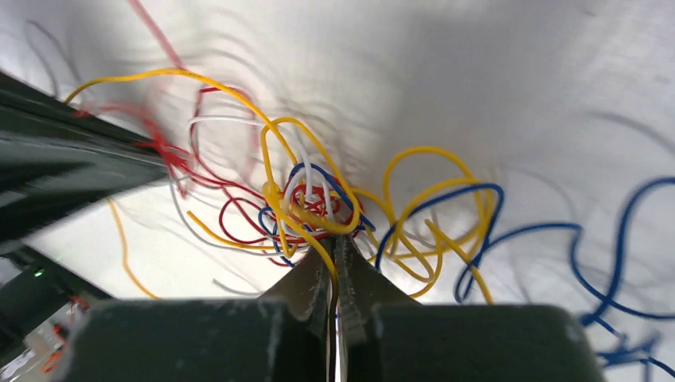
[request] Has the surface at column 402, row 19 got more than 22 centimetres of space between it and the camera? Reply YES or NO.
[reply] NO.
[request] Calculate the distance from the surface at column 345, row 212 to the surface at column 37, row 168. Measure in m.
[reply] 0.115 metres.
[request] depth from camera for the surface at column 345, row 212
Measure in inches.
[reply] 5.5 inches.
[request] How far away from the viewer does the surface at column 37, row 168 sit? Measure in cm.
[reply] 12.5 centimetres.
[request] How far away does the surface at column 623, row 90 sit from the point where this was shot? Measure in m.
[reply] 0.080 metres.
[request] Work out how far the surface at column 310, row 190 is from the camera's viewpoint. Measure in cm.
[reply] 13.1 centimetres.
